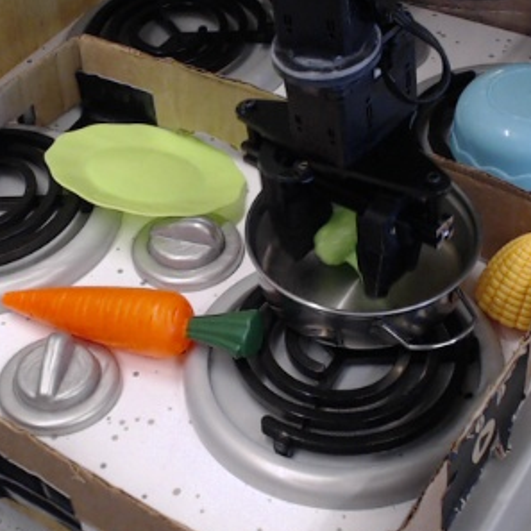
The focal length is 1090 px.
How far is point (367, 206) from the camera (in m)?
0.426
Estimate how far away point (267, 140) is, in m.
0.446
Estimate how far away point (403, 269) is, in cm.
45.5
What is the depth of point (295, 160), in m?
0.446
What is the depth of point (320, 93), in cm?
39.1
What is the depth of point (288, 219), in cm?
45.7
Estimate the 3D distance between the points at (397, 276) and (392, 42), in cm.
10.2
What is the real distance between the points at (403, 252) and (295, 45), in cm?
10.7
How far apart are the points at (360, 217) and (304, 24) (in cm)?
8.0
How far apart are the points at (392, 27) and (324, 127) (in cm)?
4.3
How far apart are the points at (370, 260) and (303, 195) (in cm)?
5.0
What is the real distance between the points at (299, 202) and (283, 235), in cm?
1.6
